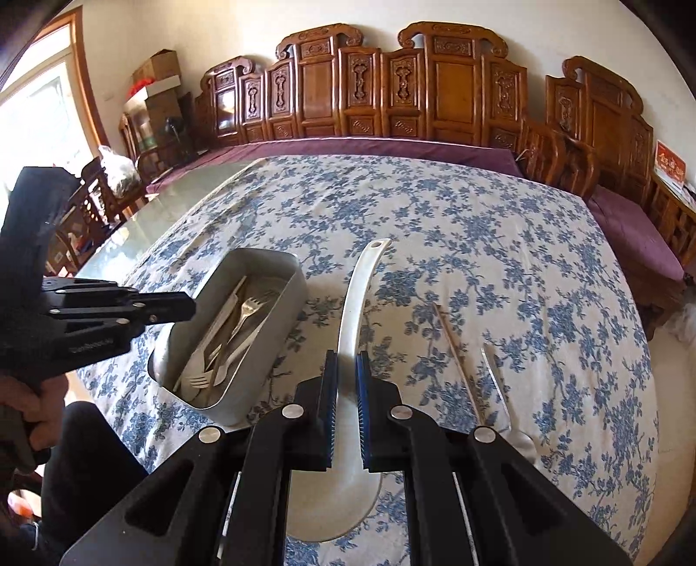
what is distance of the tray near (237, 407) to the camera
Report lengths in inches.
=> 8.7 inches.
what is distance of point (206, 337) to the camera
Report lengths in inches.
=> 12.2 inches.
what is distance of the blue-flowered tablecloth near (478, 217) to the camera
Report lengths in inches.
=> 16.7 inches.
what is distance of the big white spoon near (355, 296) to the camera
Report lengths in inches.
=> 5.3 inches.
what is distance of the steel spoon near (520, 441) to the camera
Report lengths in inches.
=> 7.3 inches.
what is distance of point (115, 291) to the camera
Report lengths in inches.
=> 5.8 inches.
